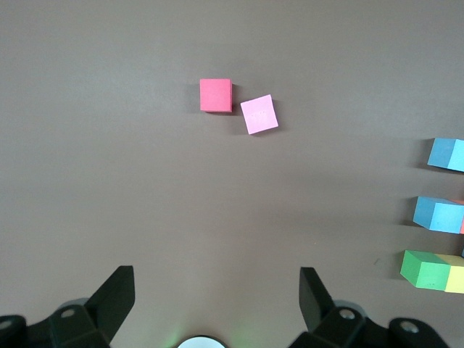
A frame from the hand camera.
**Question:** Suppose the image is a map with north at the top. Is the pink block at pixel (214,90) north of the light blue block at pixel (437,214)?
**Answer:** yes

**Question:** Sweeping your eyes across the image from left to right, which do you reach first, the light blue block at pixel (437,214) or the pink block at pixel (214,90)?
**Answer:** the pink block

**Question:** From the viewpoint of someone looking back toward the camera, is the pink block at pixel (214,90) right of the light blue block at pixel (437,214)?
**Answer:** yes

